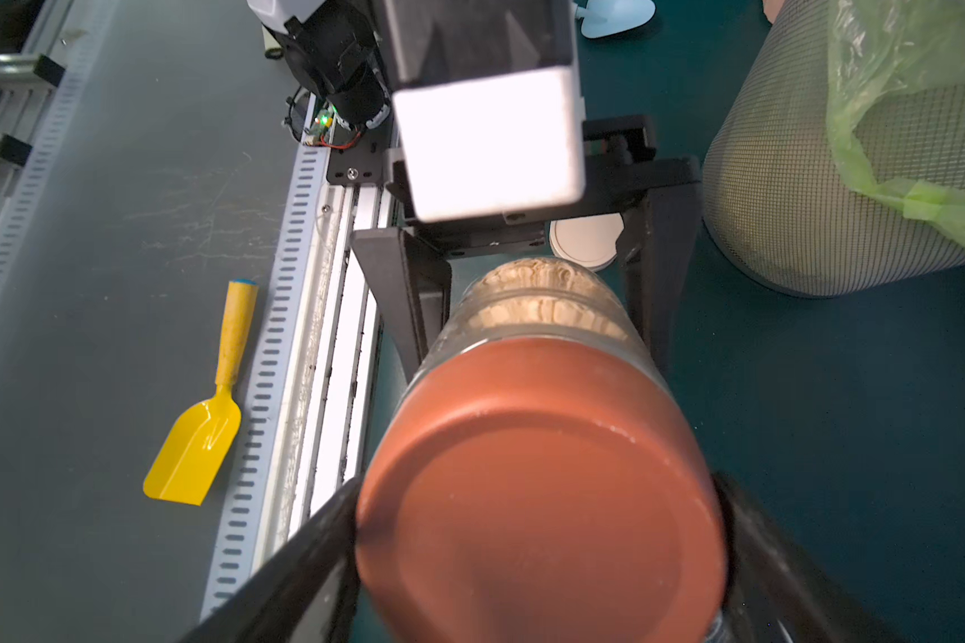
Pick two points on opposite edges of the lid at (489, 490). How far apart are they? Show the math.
Real size ≈ 7.1 cm
Endpoints: (362, 490), (712, 490)
Apparent size = 712 - 362 = 350 px
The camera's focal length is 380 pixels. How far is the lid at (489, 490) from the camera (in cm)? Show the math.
Depth = focal length · real size / apparent size = 380 · 7.1 / 350 = 7.7 cm
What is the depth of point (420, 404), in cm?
7.9
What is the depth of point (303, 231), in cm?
45.2
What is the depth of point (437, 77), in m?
0.059
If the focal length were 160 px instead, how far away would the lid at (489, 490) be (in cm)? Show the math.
Depth = focal length · real size / apparent size = 160 · 7.1 / 350 = 3.2 cm
